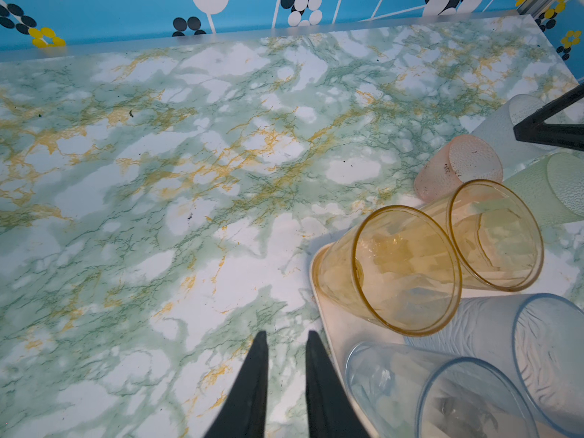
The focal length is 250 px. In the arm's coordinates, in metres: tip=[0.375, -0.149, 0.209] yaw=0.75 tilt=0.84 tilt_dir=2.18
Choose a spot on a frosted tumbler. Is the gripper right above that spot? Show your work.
Frosted tumbler: at (531, 333)
Spot straight below the gripper: (255, 317)
Offset right in the picture ≈ 0.242 m
Offset up in the picture ≈ -0.013 m
Picture right, in the arm's axes = (cos(yaw), sin(yaw)) = (cos(0.75), sin(0.75)) = (0.732, 0.682)
Picture up, in the arm's axes = (-sin(yaw), cos(yaw)) = (-0.682, 0.732)
Move = offset right × picture right + offset up × picture up = 0.242 × (0.732, 0.682) + (-0.013) × (-0.682, 0.732) = (0.186, 0.156) m
Target = tip + move = (0.375, -0.149) + (0.186, 0.156) = (0.561, 0.007) m
Distance to move = √(0.186² + 0.156²) = 0.243 m
Lined up (within 0.02 m)? 0.243 ≥ 0.02, so no
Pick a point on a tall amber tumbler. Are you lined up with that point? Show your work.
Tall amber tumbler: at (488, 222)
Spot straight below the gripper: (255, 317)
Offset right in the picture ≈ 0.207 m
Offset up in the picture ≈ 0.077 m
Picture right, in the arm's axes = (cos(yaw), sin(yaw)) = (cos(0.75), sin(0.75)) = (0.732, 0.682)
Picture up, in the arm's axes = (-sin(yaw), cos(yaw)) = (-0.682, 0.732)
Move = offset right × picture right + offset up × picture up = 0.207 × (0.732, 0.682) + 0.077 × (-0.682, 0.732) = (0.099, 0.198) m
Target = tip + move = (0.375, -0.149) + (0.099, 0.198) = (0.474, 0.049) m
Distance to move = √(0.099² + 0.198²) = 0.221 m
Lined up (within 0.02 m)? 0.221 ≥ 0.02, so no
